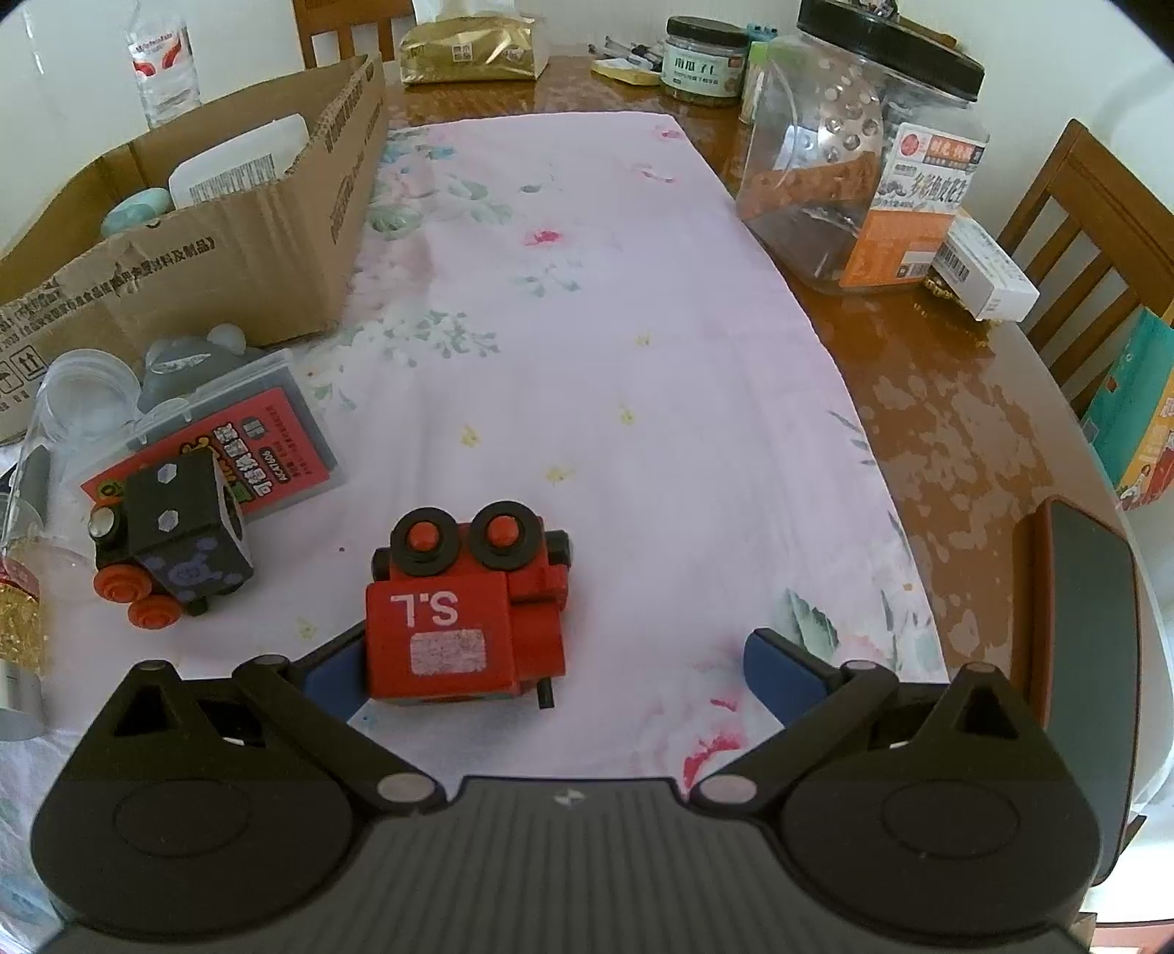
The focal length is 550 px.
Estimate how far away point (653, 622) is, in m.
0.153
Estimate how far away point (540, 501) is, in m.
0.171
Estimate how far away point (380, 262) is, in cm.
23.4
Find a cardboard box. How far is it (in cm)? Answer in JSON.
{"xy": [263, 260], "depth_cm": 16.3}
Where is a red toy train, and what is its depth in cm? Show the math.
Position in the image: (467, 604)
Edges: (366, 596), (564, 606)
Size in pixels = sqrt((564 - 366)^2 + (606 - 596)^2) = 198 px
True size ≈ 4.7 cm
Depth = focal length * true size / size in pixels = 550 * 4.7 / 198 = 13.1 cm
